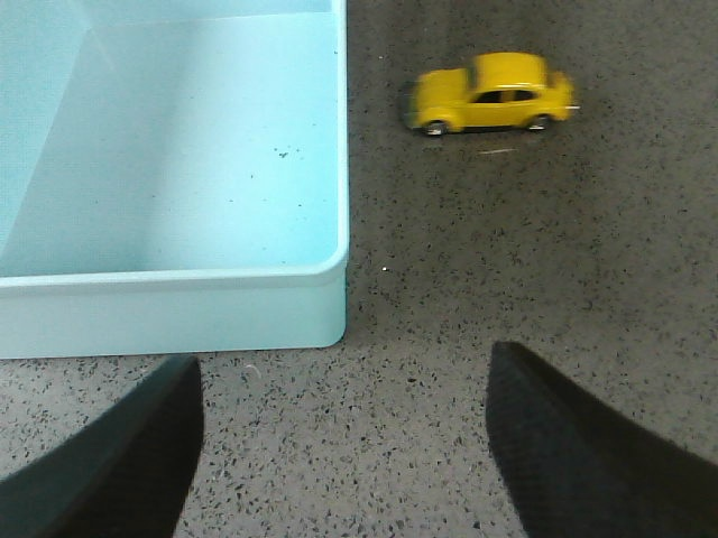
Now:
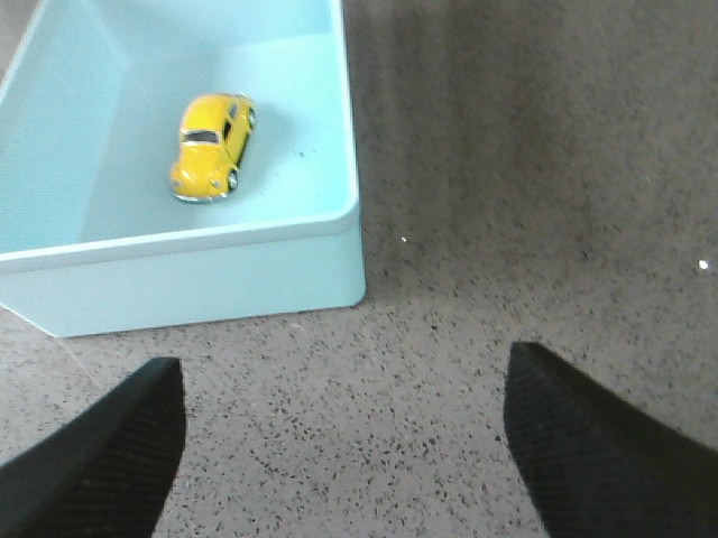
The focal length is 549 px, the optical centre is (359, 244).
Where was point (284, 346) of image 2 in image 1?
[234, 391]
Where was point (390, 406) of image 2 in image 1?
[354, 476]
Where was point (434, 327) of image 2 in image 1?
[412, 380]
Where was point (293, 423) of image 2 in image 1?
[237, 490]
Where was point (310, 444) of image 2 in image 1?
[255, 519]
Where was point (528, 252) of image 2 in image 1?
[526, 296]
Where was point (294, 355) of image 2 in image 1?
[245, 404]
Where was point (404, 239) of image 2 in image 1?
[384, 267]
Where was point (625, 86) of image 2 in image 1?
[646, 104]
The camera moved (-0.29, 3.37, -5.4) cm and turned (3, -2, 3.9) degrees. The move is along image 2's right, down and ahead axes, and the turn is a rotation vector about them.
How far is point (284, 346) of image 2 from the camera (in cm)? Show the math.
Match in image 1: (234, 391)
Lens distortion: small
Without the rotation = (234, 391) rotated by (-3, 2, -3.9) degrees = (263, 429)
Parallax in y = 429 - 346 = 83 px
Pixels from centre = 429 - 244 = 185 px
Depth = (focal length * move down - pixels from centre * move ahead) / parallax = (549 * 3.37 - 185 * (-5.4)) / 83 = (1850.13 - (-999)) / 83 = 2849.13 / 83 = 34.3 cm
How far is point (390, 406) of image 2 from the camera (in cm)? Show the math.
Match in image 1: (354, 476)
Lens distortion: small
Without the rotation = (354, 476) rotated by (-3, 2, -3.9) degrees = (390, 510)
Parallax in y = 510 - 406 = 104 px
Pixels from centre = 510 - 244 = 266 px
Depth = (focal length * move down - pixels from centre * move ahead) / parallax = (549 * 3.37 - 266 * (-5.4)) / 104 = (1850.13 - (-1436.4)) / 104 = 3286.53 / 104 = 31.6 cm
